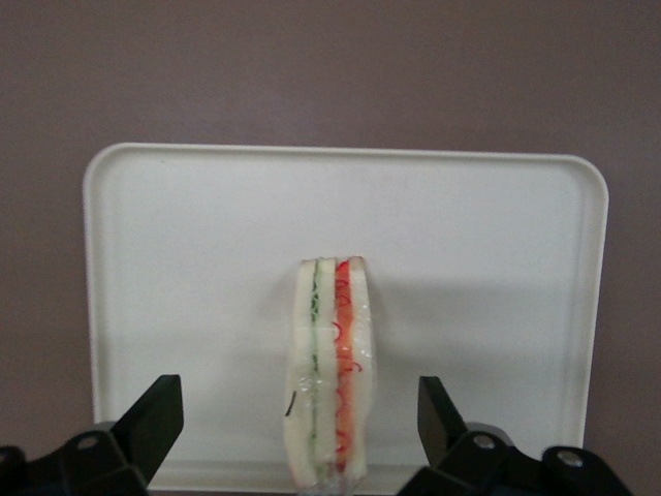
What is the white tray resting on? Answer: A plain brownish surface.
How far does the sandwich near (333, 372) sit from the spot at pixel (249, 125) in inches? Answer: 7.1
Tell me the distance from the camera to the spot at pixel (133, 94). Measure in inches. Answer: 11.3
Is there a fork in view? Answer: No, there isn't.
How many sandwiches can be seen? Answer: One.
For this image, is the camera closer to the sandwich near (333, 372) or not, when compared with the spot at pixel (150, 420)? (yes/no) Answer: No.
